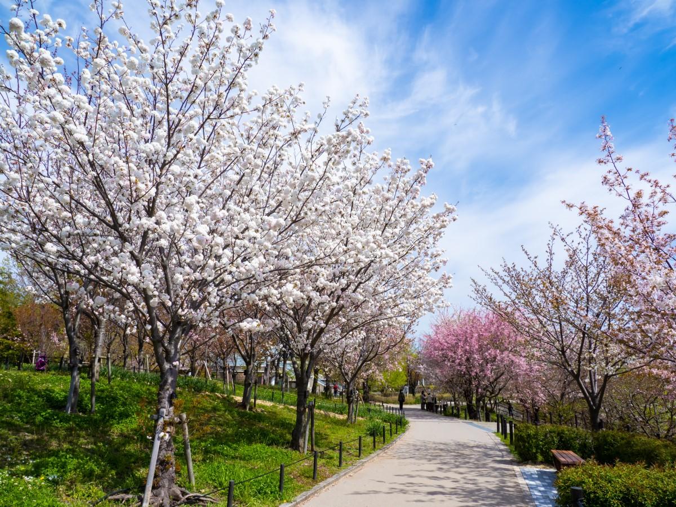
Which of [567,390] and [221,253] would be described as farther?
[567,390]

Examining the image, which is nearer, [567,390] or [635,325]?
[635,325]

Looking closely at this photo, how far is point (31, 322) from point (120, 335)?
647 cm

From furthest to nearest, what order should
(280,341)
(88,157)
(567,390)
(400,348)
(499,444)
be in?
(400,348) → (567,390) → (499,444) → (280,341) → (88,157)

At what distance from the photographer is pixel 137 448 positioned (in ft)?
29.4

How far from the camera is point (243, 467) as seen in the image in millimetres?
9008

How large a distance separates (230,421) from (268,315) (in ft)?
12.9

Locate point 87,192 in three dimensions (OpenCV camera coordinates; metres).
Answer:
(-5.16, -1.26, 8.88)

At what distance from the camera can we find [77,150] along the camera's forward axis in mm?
6113

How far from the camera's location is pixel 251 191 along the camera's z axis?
306 inches

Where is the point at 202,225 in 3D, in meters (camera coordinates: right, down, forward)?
(-1.96, -0.40, 6.24)

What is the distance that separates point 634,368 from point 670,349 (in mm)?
3763

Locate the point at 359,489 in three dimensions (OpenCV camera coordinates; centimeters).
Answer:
(44, 489, 891)

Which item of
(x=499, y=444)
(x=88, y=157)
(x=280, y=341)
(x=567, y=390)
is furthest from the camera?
(x=567, y=390)

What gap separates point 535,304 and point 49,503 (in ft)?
43.0

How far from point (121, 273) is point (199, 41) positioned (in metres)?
3.93

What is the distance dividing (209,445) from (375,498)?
14.3 ft

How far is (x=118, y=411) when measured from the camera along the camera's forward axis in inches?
414

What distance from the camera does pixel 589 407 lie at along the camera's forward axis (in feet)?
42.5

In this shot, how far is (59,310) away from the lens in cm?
2109

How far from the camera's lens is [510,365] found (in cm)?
2705

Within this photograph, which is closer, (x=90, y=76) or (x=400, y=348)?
(x=90, y=76)

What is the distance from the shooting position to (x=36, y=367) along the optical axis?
18.2 metres
